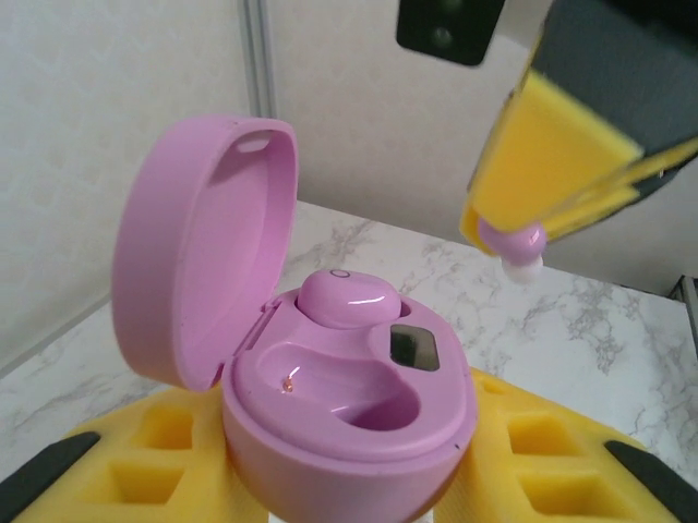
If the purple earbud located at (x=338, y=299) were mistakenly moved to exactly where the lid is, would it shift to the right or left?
Left.
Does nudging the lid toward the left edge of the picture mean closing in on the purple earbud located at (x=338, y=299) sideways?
No.
